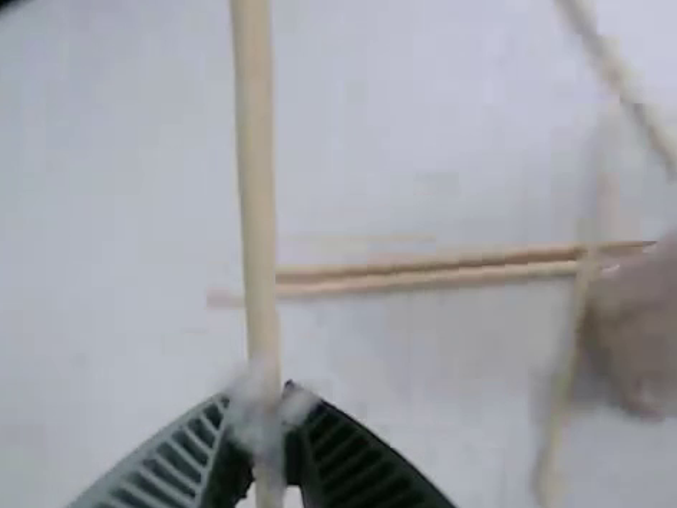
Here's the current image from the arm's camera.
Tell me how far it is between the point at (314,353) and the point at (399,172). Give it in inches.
4.0
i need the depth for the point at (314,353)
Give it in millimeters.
318
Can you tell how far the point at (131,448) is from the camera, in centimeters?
31.7
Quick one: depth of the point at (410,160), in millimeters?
334
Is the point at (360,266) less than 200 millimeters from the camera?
No
